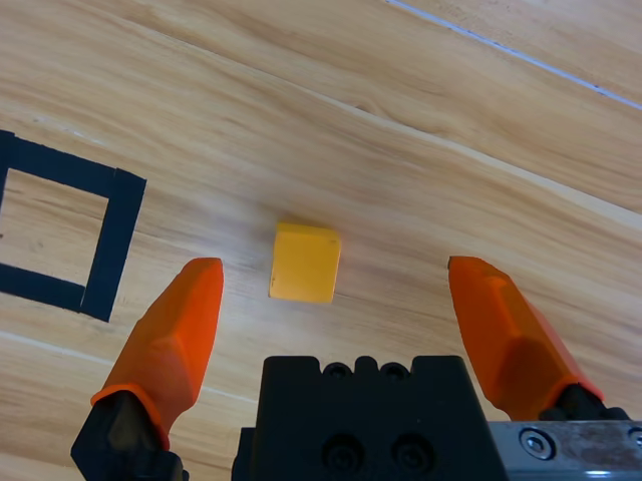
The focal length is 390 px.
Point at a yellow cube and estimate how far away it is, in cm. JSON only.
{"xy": [304, 262], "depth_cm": 22.9}
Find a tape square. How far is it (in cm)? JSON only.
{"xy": [112, 244], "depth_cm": 25.8}
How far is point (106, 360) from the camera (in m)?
0.273
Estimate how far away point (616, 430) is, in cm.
7.7
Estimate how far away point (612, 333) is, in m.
0.298
